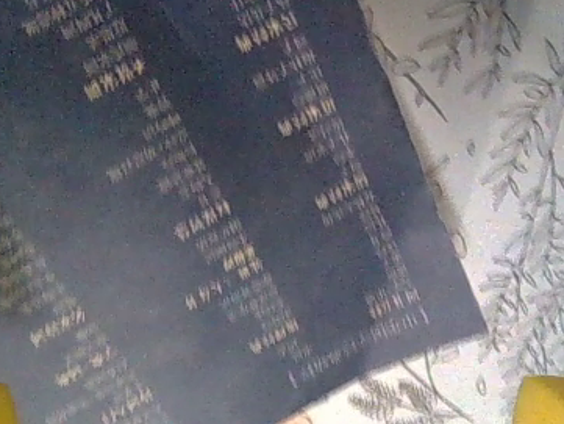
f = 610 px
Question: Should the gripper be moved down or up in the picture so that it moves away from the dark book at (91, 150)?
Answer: down

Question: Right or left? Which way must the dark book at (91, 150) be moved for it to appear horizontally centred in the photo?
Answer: right

